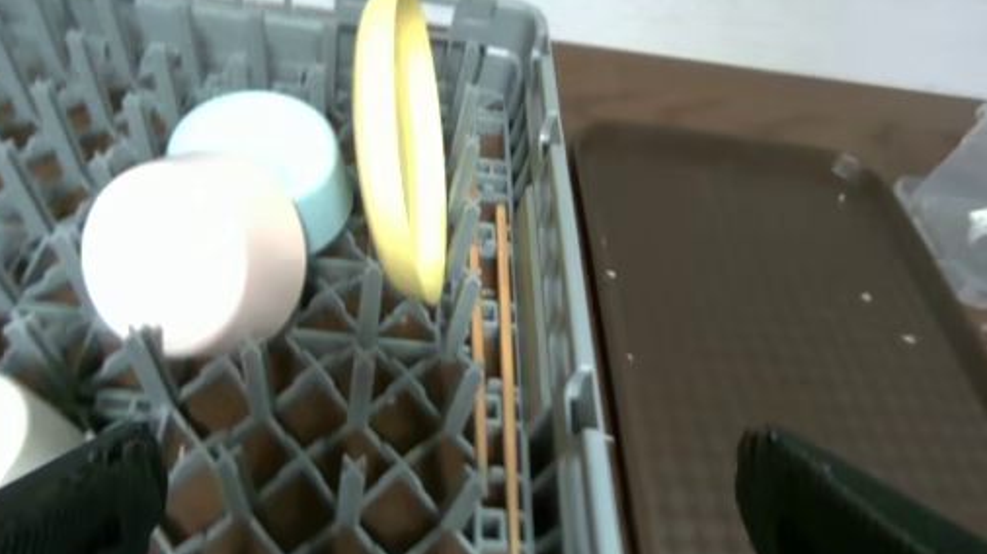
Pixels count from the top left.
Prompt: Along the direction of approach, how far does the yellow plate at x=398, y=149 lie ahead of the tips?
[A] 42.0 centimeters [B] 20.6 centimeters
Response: B

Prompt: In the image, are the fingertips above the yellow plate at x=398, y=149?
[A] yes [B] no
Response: B

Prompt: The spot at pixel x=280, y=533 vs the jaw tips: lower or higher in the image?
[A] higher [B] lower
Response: B

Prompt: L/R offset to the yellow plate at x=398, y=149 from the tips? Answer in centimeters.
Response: left: 2.0 centimeters

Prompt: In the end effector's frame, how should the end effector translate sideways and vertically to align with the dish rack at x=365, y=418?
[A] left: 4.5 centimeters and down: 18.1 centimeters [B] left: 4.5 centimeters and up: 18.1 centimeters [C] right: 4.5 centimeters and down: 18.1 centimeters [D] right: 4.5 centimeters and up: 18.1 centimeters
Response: A

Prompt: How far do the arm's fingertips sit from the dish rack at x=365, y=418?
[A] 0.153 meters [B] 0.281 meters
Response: B

